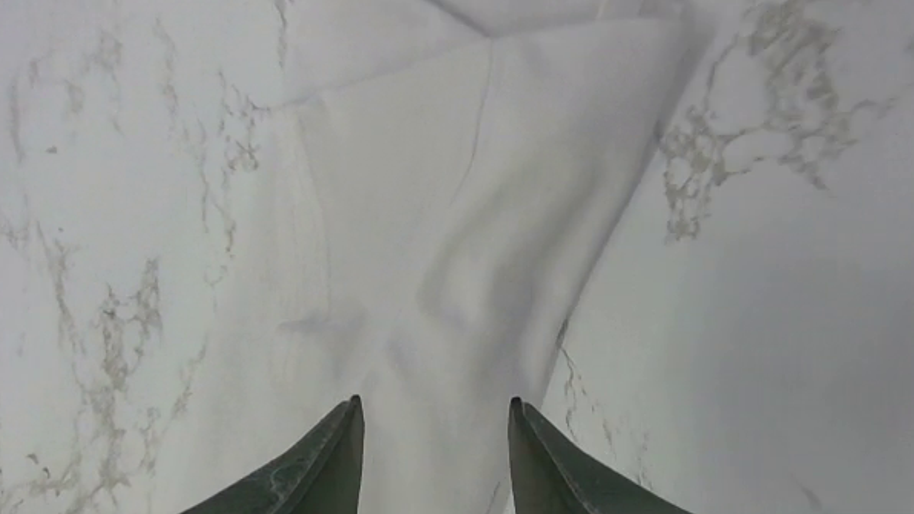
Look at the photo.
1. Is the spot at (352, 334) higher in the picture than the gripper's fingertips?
yes
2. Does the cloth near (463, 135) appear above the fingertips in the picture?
yes
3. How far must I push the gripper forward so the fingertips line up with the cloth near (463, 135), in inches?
6.6in
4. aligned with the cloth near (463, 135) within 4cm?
yes
